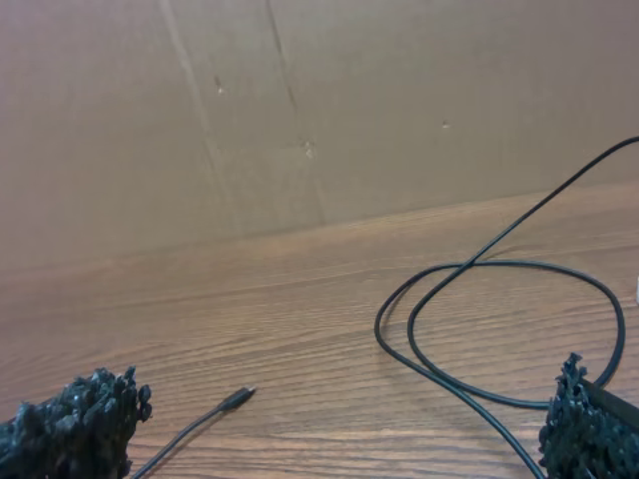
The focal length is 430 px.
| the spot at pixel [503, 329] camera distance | 36 centimeters |
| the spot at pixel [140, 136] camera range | 67 centimeters |
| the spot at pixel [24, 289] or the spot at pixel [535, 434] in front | the spot at pixel [535, 434] |
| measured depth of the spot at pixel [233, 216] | 69 centimeters |
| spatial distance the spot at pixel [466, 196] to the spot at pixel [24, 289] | 73 centimeters |
